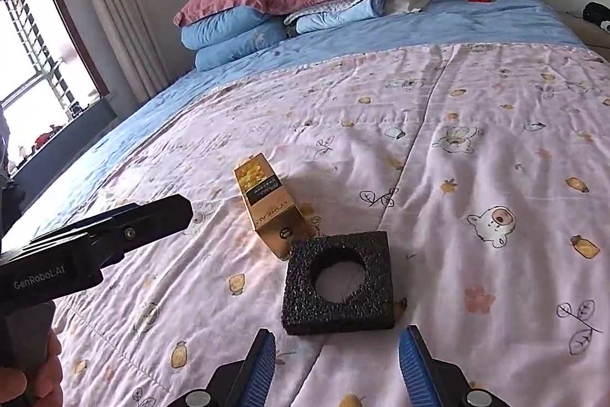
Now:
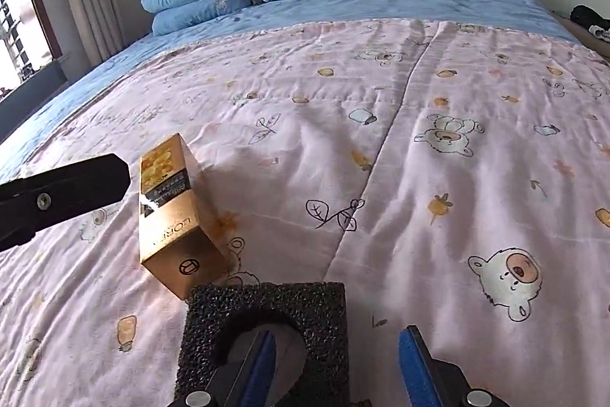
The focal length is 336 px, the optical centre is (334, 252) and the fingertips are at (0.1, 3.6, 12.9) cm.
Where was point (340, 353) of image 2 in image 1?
[386, 271]
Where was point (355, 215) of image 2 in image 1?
[393, 197]
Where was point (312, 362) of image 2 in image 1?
[369, 276]
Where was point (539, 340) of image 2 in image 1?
[514, 259]
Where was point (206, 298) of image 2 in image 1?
[301, 246]
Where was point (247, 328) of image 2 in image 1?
[327, 266]
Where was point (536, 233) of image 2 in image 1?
[515, 196]
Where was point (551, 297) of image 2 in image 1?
[524, 234]
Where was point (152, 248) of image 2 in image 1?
[260, 222]
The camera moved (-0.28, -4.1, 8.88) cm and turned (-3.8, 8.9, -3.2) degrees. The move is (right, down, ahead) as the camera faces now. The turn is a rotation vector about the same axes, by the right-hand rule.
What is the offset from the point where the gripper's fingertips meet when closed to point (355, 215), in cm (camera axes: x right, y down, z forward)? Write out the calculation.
Match in image 1: (393, 197)
Lens distortion: small
Corrected for the turn = (393, 197) rotated by (3.8, -8.9, 3.2) degrees = (344, 177)
Disparity in y = 177 - 215 = -38 px
Pixels from centre = 177 - 252 = -75 px
Depth = (focal length * move down - pixels from centre * move ahead) / disparity = (336 * (-4.1) - (-75) * 8.88) / (-38) = (-1377.6 - (-666)) / (-38) = -711.6 / (-38) = 18.7 cm
Right of the camera = (x - centre x) * depth / focal length = (355 - 334) * 18.7 / 336 = 1.2 cm
Down from the camera = (y - centre y) * depth / focal length = (215 - 252) * 18.7 / 336 = -2.1 cm
Offset = (right, down, depth) - fingertips = (1.2, -2.1, 18.7) - (0.1, 3.6, 12.9) = (1.1, -5.7, 5.8) cm
Would closing now pinch that exact spot? no
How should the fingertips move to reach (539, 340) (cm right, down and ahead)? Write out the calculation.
Match in image 1: (514, 259)
Lens distortion: too large to triangulate
Depth ≈ 12.0 cm
Right of the camera ≈ 8.7 cm
Down from the camera ≈ 3.8 cm
Offset = (right, down, depth) - fingertips = (8.7, 3.8, 12.0) - (0.1, 3.6, 12.9) = (8.6, 0.2, -0.9) cm
Would closing now pinch that exact spot? no
